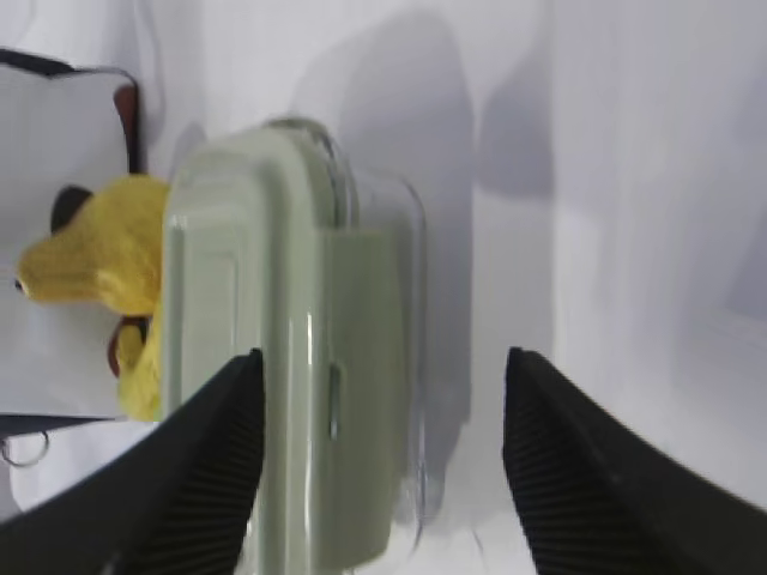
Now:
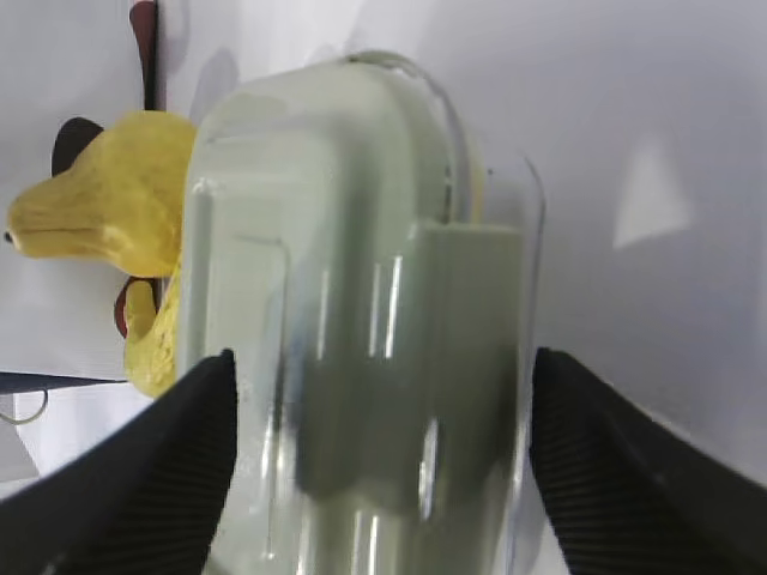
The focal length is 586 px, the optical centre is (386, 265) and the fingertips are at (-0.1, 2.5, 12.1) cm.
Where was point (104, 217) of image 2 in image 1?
[98, 263]
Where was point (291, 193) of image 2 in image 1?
[236, 219]
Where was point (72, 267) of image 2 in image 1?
[71, 311]
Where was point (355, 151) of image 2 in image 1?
[274, 185]
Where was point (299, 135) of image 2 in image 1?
[239, 178]
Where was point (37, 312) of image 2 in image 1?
[41, 355]
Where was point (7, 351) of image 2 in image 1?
[14, 393]
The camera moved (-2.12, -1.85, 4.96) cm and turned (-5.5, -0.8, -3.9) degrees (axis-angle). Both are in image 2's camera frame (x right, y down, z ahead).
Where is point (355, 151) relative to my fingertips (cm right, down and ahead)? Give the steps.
Same point in image 1: (274, 185)
Lens distortion: small
With the camera's turn undone = (274, 185) rotated by (5.5, 0.8, 3.9) degrees = (288, 120)
Parallax in x = 288 - 355 = -67 px
Pixels from centre = 288 - 386 = -98 px
Depth = (focal length × move right - pixels from centre × move ahead) / parallax = (586 × (-2.12) - (-98) × 4.96) / (-67) = (-1242.32 - (-486.08)) / (-67) = -756.24 / (-67) = 11.3 cm
Right of the camera = (x - centre x) × depth / focal length = (355 - 386) × 11.3 / 586 = -0.6 cm
Down from the camera = (y - centre y) × depth / focal length = (151 - 265) × 11.3 / 586 = -2.2 cm
Offset = (right, down, depth) - fingertips = (-0.6, -2.2, 11.3) - (-0.1, 2.5, 12.1) = (-0.5, -4.7, -0.8) cm
If I closed now, would that point be between the fingertips? no
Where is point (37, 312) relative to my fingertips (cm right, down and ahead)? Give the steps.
Same point in image 1: (41, 355)
Lens distortion: small
With the camera's turn undone = (41, 355) rotated by (5.5, 0.8, 3.9) degrees = (51, 275)
Parallax in y = 275 - 312 = -37 px
Pixels from centre = 275 - 265 = 10 px
Depth = (focal length × move down - pixels from centre × move ahead) / parallax = (586 × (-1.85) - 10 × 4.96) / (-37) = (-1084.1 - 49.6) / (-37) = -1133.7 / (-37) = 30.6 cm
Right of the camera ≈ -18.0 cm
Down from the camera ≈ 2.4 cm
Offset = (right, down, depth) - fingertips = (-18.0, 2.4, 30.6) - (-0.1, 2.5, 12.1) = (-17.9, -0.1, 18.5) cm
If I closed now, would that point be between the fingertips? no
